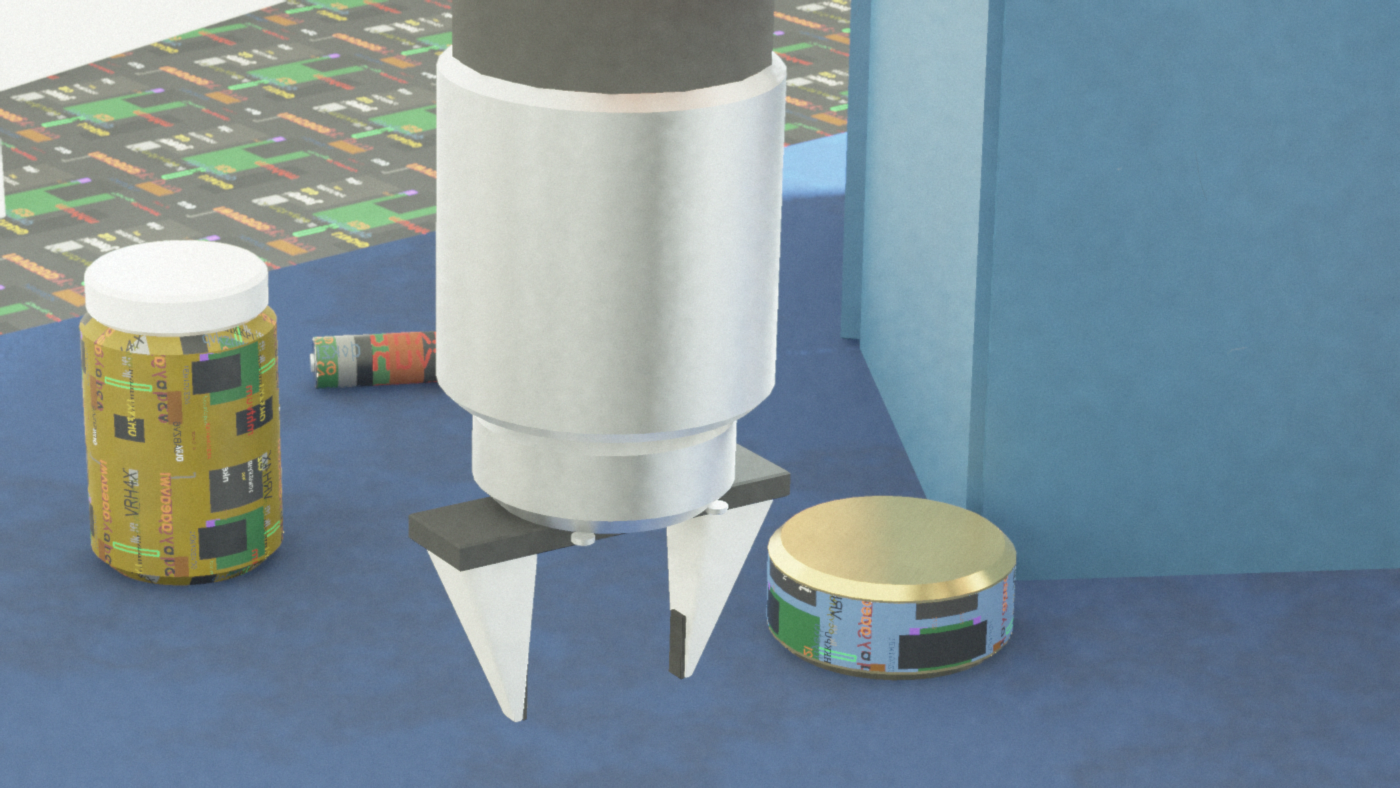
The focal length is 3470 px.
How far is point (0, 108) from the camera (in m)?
4.674
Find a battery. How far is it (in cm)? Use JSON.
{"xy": [374, 359], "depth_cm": 140.4}
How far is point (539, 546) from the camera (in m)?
0.734
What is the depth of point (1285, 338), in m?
1.220
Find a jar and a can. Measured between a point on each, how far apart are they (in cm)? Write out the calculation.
Jar: at (181, 412), depth ≈ 119.8 cm
Can: at (891, 587), depth ≈ 115.1 cm
Gap across the image ≈ 25.0 cm
Depth gap = 119.8 - 115.1 = 4.7 cm
Distance = √(gap across the image² + depth gap²) = √(25.0² + 4.7²) = 25.4 cm
